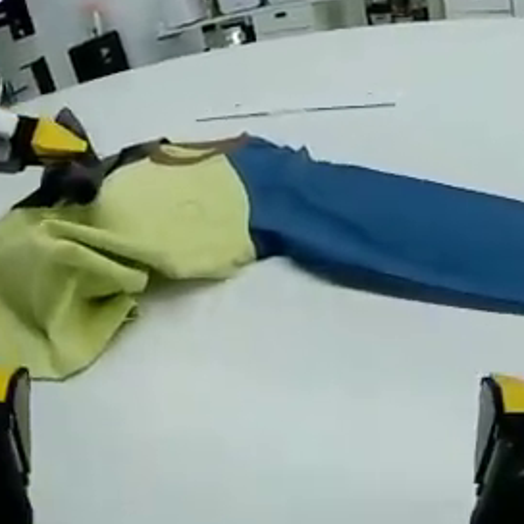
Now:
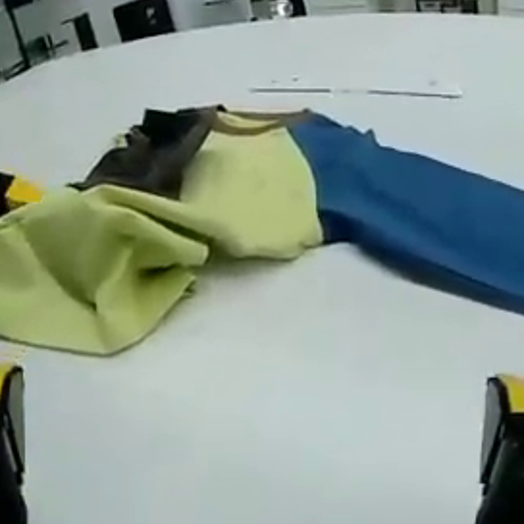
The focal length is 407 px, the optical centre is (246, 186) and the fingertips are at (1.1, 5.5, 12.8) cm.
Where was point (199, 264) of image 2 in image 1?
[140, 289]
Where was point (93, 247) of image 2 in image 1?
[42, 279]
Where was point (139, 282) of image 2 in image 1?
[87, 310]
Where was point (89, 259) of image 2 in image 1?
[39, 290]
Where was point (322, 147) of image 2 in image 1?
[259, 168]
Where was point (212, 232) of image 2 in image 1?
[150, 259]
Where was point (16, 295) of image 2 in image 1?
out of view
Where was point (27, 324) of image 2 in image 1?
out of view
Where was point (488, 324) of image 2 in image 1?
[429, 321]
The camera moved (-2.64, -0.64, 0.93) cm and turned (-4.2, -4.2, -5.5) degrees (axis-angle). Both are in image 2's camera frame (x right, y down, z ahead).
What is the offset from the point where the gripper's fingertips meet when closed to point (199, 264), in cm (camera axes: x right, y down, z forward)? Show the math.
In image 1: (140, 289)
Lens distortion: too large to triangulate
Depth by eye ≈ 26.4 cm
Right of the camera = (x - centre x) * depth / focal length = (199 - 246) * 26.4 / 407 = -3.0 cm
Down from the camera = (y - centre y) * depth / focal length = (264 - 186) * 26.4 / 407 = 5.1 cm
Offset = (right, down, depth) - fingertips = (-3.0, 5.1, 26.4) - (1.1, 5.5, 12.8) = (-4.1, -0.4, 13.6) cm
Between the fingers? no
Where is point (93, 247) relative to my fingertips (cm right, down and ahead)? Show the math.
In image 1: (42, 279)
Lens distortion: too large to triangulate
Depth by eye ≈ 25.4 cm
Right of the camera ≈ -10.1 cm
Down from the camera ≈ 4.0 cm
Offset = (right, down, depth) - fingertips = (-10.1, 4.0, 25.4) - (1.1, 5.5, 12.8) = (-11.2, -1.5, 12.6) cm
Between the fingers? no
